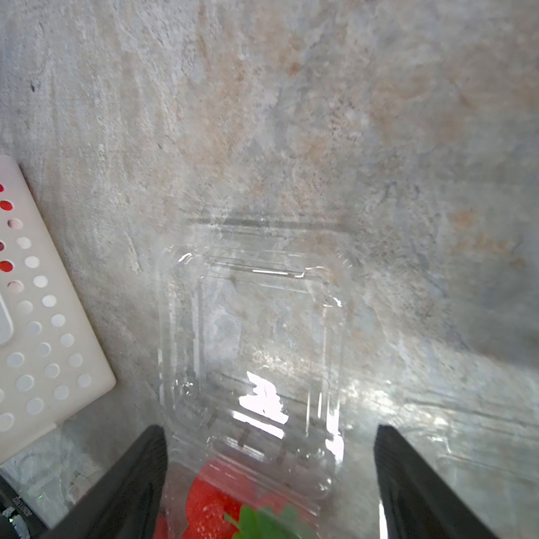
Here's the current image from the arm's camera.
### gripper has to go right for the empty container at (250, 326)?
No

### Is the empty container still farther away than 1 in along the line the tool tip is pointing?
Yes

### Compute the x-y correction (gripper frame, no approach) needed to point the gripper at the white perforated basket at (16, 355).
Left: 6.5 in and down: 1.7 in

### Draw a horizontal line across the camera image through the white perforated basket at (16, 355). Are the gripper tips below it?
Yes

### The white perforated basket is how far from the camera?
7.5 in

